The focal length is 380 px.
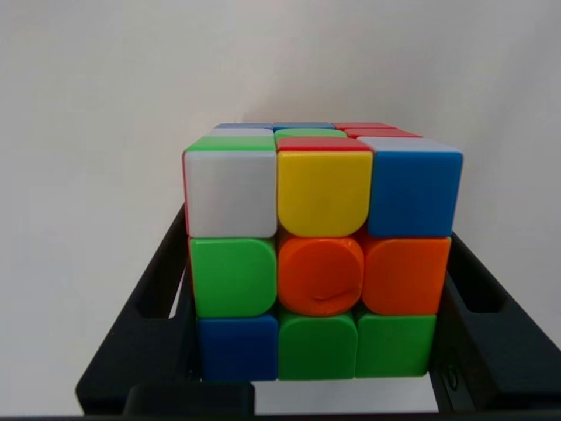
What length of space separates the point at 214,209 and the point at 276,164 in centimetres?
1.6

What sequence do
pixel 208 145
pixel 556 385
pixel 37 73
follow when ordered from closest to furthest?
pixel 556 385, pixel 208 145, pixel 37 73

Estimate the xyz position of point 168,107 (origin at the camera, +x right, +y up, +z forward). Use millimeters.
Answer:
(-45, 41, 152)

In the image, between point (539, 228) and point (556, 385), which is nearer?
point (556, 385)

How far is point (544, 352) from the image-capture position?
0.234 ft

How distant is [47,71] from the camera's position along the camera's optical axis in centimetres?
14.9

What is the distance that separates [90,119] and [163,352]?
0.388 ft

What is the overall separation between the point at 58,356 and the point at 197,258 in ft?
0.51

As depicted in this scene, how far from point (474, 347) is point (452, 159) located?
1.50 inches

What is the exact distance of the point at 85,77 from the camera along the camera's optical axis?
0.15 metres

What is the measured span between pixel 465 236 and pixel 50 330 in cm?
20.2

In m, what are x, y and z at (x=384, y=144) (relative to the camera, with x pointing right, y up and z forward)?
(0.024, 0.015, 0.086)

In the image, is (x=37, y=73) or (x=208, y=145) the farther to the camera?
(x=37, y=73)

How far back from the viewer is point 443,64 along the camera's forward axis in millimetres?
144

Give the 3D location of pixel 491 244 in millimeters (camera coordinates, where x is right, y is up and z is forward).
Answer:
(92, -15, 165)

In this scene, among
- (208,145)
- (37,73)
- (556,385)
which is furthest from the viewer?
(37,73)

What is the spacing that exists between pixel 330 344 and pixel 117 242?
0.12 meters

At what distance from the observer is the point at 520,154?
153 mm

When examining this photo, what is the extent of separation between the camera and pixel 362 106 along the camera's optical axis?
0.490ft

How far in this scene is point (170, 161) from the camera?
0.16m

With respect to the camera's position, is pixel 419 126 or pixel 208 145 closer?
pixel 208 145

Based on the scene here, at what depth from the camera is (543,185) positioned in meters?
0.16

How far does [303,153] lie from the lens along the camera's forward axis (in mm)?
78
